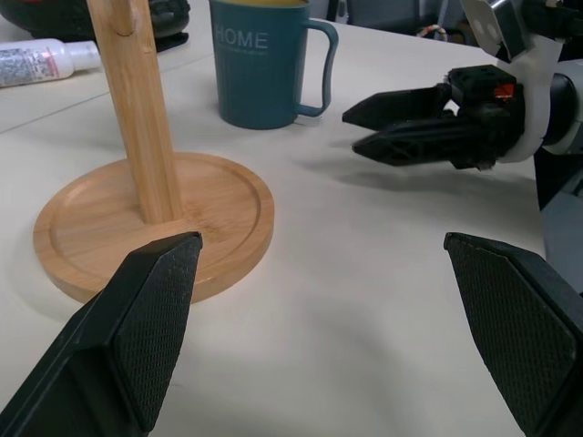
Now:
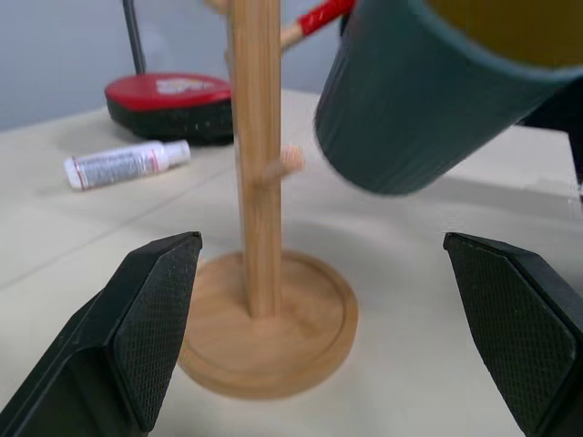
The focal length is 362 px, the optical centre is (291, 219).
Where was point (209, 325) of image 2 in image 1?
[92, 231]
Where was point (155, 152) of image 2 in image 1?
[51, 51]
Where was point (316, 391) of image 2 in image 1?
[218, 299]
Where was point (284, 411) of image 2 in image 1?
hidden
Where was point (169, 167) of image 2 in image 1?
[75, 73]
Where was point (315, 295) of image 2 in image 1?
[228, 198]
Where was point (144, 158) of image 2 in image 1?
[37, 57]
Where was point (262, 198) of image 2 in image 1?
[130, 51]
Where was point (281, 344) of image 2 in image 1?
hidden
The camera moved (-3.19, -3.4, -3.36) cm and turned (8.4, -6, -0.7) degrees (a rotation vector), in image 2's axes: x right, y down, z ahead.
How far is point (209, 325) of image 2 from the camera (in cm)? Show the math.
Same point in image 1: (92, 231)
Lens distortion: small
Corrected for the turn = (92, 231) rotated by (-8.4, 6, 0.7) degrees = (136, 281)
Disparity in x = 136 - 209 = -73 px
Pixels from centre = 136 - 291 = -155 px
Depth = (focal length * move right - pixels from centre * move ahead) / disparity = (362 * (-3.19) - (-155) * (-3.36)) / (-73) = (-1154.78 - 520.8) / (-73) = -1675.58 / (-73) = 23.0 cm
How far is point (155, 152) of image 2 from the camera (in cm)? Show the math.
Same point in image 1: (51, 51)
Lens distortion: small
Corrected for the turn = (51, 51) rotated by (-8.4, 6, 0.7) degrees = (114, 117)
Disparity in x = 114 - 155 = -41 px
Pixels from centre = 114 - 291 = -177 px
Depth = (focal length * move right - pixels from centre * move ahead) / disparity = (362 * (-3.19) - (-177) * (-3.36)) / (-41) = (-1154.78 - 594.72) / (-41) = -1749.5 / (-41) = 42.7 cm
